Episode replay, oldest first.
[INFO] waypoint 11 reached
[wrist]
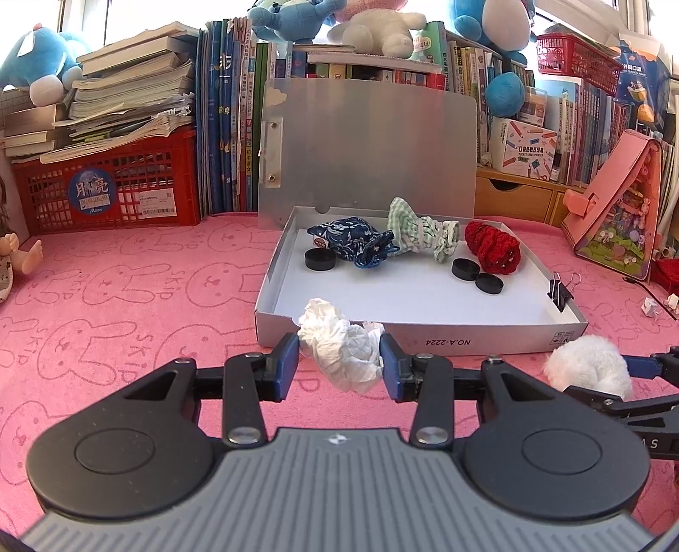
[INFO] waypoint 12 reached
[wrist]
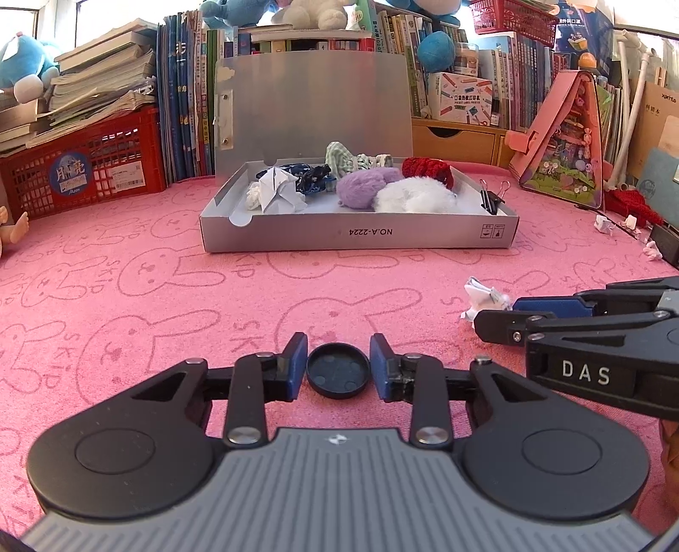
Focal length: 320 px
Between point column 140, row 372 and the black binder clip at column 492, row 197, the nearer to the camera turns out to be point column 140, row 372.
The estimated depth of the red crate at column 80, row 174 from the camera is 40.0 centimetres.
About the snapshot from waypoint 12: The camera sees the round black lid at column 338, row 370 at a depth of 15.6 centimetres.
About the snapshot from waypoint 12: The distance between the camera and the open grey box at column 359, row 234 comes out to 27.2 centimetres.
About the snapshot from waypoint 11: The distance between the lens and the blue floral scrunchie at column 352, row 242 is 34.3 centimetres.
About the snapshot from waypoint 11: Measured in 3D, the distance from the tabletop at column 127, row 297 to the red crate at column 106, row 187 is 23.9 centimetres.
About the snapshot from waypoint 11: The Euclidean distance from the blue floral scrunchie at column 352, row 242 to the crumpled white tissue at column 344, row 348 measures 21.7 centimetres.
